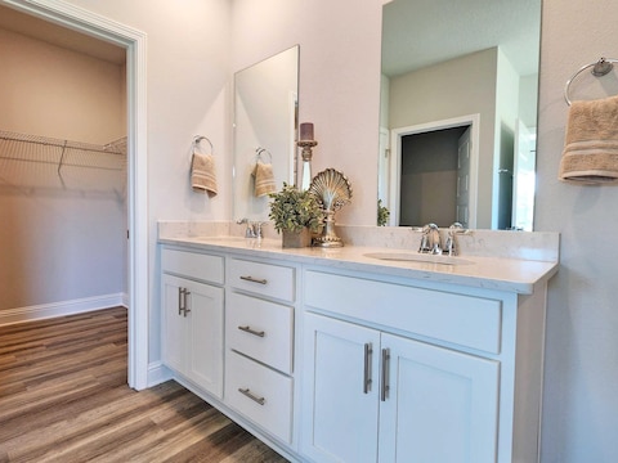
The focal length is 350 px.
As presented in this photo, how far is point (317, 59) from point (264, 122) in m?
0.51

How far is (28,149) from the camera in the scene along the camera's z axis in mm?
3005

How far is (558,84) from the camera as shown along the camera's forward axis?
134 centimetres

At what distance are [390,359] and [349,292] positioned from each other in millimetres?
243

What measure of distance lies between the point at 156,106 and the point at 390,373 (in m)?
1.92

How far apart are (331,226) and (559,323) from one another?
0.97 metres

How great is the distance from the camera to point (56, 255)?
3.20m

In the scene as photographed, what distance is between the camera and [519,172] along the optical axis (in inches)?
56.6

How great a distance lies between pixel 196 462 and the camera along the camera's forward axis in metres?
1.44

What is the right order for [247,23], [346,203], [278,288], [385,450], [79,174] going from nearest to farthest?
1. [385,450]
2. [278,288]
3. [346,203]
4. [247,23]
5. [79,174]

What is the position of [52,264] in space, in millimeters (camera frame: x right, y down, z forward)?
(-2493, 317, 3177)

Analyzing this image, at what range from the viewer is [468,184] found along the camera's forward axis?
159cm

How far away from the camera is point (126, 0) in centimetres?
191

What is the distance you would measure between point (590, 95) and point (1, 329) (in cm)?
412

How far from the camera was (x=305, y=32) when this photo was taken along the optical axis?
2.05 meters

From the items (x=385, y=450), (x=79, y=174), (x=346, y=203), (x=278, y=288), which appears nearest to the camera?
(x=385, y=450)

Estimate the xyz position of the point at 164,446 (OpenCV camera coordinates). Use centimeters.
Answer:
(-65, 96, 152)

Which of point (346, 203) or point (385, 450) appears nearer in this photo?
point (385, 450)

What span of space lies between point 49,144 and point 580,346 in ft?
13.2

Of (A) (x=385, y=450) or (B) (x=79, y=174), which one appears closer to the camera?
(A) (x=385, y=450)

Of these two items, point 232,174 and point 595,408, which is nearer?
point 595,408

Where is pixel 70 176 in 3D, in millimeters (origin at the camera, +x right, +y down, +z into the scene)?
(-2385, -546, 3286)

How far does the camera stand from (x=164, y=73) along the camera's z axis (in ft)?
6.87
